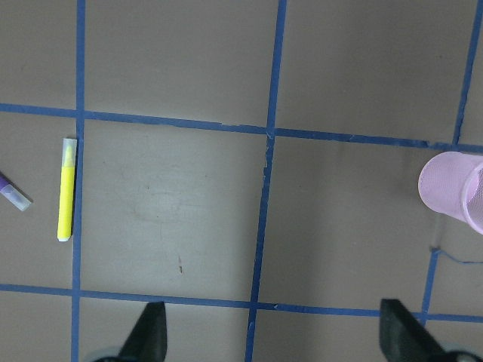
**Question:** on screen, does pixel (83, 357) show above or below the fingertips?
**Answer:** below

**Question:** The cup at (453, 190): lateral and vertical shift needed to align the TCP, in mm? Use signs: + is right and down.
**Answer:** [+218, -25]

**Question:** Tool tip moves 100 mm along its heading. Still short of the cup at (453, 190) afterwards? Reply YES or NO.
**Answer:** YES

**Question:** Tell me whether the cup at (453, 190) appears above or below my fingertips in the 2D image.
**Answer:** above

